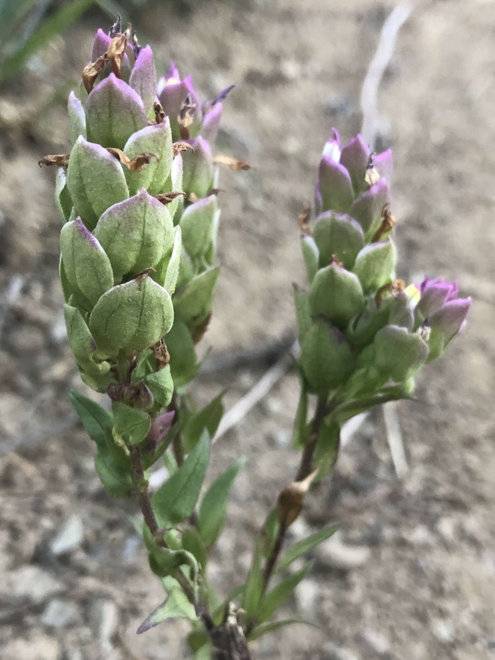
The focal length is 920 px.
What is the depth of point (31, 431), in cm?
20.0
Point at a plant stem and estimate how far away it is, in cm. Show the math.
Position in the image: (299, 477)
Endpoints: (262, 592), (325, 398)
Apparent size = sqrt((325 - 262)^2 + (592 - 398)^2) = 204 px
Real size ≈ 3.2 cm
Depth = focal length * real size / apparent size = 920 * 3.2 / 204 = 14.4 cm
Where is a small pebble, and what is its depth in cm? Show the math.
Position in the image: (342, 554)
Endpoints: (317, 549), (369, 558)
Apparent size = sqrt((369 - 317)^2 + (558 - 549)^2) = 53 px
Real size ≈ 1.1 cm
Depth = focal length * real size / apparent size = 920 * 1.1 / 53 = 19.1 cm
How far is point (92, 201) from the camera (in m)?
0.099
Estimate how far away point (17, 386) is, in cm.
20.7
